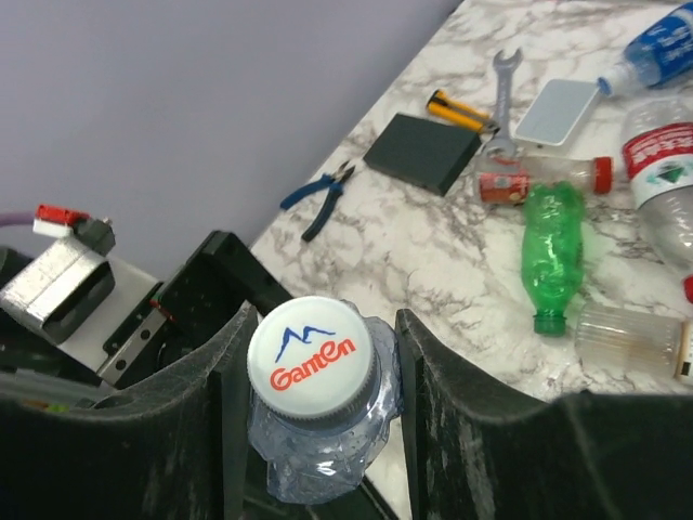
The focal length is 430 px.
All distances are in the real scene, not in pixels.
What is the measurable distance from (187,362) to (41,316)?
0.440ft

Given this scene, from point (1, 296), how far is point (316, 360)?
0.168 m

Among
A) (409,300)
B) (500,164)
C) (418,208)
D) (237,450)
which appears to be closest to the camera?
(237,450)

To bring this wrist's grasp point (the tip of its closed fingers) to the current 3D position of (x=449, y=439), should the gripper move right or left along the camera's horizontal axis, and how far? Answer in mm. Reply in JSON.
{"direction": "right", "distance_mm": 21}

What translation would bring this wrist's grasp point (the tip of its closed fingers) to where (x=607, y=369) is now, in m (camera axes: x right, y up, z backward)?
(0.253, -0.083, -0.253)

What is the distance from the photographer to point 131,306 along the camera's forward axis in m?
0.238

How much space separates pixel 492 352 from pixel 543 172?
211 millimetres

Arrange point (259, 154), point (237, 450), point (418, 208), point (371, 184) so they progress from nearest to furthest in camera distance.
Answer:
point (237, 450)
point (418, 208)
point (371, 184)
point (259, 154)

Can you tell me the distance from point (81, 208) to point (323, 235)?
1.177 feet

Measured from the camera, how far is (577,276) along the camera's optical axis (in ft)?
1.385

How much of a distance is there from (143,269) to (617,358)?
2.248 ft

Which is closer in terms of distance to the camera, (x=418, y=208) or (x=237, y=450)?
(x=237, y=450)

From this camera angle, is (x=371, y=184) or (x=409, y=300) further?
(x=371, y=184)

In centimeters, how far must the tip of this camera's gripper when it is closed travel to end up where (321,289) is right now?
48.8

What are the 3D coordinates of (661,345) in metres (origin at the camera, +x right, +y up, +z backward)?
(0.259, -0.068, -0.349)

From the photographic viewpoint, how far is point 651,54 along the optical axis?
473 millimetres

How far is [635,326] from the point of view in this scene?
1.193ft

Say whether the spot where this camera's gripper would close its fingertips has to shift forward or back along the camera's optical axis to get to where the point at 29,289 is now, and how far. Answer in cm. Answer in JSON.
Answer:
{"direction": "forward", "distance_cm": 3.9}

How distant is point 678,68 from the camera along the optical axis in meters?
0.477

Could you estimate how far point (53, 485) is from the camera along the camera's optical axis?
0.043 meters

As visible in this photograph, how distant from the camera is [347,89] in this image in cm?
77.9

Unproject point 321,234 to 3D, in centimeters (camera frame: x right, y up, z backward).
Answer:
(-4.7, 4.6, -68.8)

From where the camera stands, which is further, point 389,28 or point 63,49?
point 389,28

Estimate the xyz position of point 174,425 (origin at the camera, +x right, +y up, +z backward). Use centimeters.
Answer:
(-2.7, -2.5, -6.4)

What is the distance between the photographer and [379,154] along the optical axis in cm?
66.7

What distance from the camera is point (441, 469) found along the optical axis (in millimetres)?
73

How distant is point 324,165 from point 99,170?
357 mm
